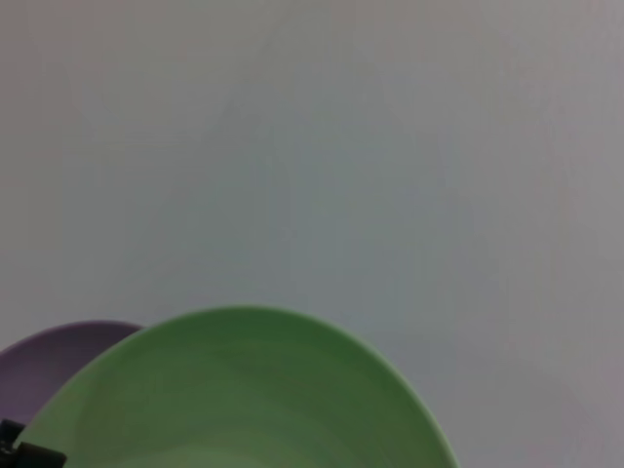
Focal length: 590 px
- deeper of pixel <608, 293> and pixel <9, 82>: pixel <9, 82>
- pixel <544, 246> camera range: 58.3 cm
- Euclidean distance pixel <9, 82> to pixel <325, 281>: 44.4 cm
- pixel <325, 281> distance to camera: 59.6 cm
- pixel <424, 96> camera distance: 65.3 cm
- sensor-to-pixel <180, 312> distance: 60.1 cm
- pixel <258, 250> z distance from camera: 61.5 cm
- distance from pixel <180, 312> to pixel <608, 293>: 41.6 cm
